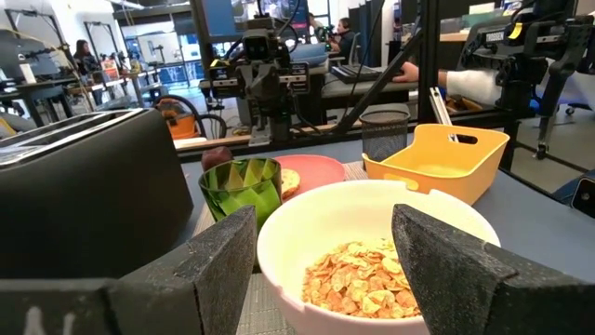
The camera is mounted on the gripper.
Next: the spot at column 90, row 229 or the spot at column 173, row 156, which is closer to the camera?
[A] the spot at column 90, row 229 [B] the spot at column 173, row 156
A

What's the distance from my viewpoint to the spot at column 125, row 252?
[A] 58.5 cm [B] 200.8 cm [C] 31.6 cm [D] 108.4 cm
C

How long would a straight line from the spot at column 90, row 229 to the spot at column 436, row 153 be?
[A] 50.5 cm [B] 91.3 cm
A

I'd like the distance from the camera to the spot at column 436, row 153.
[A] 190.6 cm [B] 52.4 cm [C] 80.5 cm [D] 123.9 cm
B

Which of the spot at column 374, row 168 or the spot at column 553, row 180 is the shorter distance from the camera?
[A] the spot at column 553, row 180 [B] the spot at column 374, row 168
B

